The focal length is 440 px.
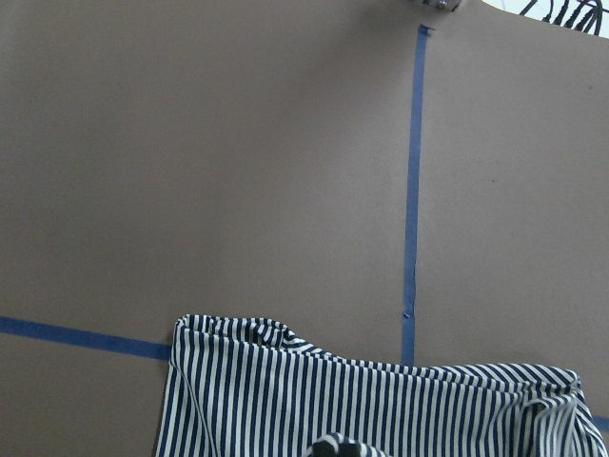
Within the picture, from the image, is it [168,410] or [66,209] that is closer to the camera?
[168,410]

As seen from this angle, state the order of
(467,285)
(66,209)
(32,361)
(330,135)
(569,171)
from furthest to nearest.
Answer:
1. (569,171)
2. (330,135)
3. (467,285)
4. (66,209)
5. (32,361)

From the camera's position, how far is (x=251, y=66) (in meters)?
0.40

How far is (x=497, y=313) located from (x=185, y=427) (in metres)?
0.25

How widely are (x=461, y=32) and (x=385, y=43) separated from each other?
8.6cm

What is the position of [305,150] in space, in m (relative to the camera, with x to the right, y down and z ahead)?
(0.001, -0.068, 0.373)

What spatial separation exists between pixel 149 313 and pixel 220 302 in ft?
0.16

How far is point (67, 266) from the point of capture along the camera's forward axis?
0.31 m

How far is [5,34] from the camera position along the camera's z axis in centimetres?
36.5

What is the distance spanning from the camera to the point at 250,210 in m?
0.35

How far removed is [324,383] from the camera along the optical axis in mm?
299

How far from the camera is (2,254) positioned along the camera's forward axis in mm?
304

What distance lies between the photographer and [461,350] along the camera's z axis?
0.33 meters

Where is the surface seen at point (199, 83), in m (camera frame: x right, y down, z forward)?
(-0.091, -0.127, 0.380)

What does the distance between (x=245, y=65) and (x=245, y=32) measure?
37 millimetres

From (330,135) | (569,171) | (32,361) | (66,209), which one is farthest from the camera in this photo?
(569,171)

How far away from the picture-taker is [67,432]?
10.71 inches

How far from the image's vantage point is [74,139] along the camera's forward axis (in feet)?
1.12

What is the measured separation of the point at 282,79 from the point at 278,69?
0.035 feet

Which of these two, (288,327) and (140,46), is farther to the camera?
(140,46)

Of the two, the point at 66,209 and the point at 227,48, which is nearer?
the point at 66,209

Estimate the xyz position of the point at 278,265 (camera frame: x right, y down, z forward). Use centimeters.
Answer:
(-2.0, 2.6, 33.4)

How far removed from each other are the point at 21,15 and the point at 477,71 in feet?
1.37
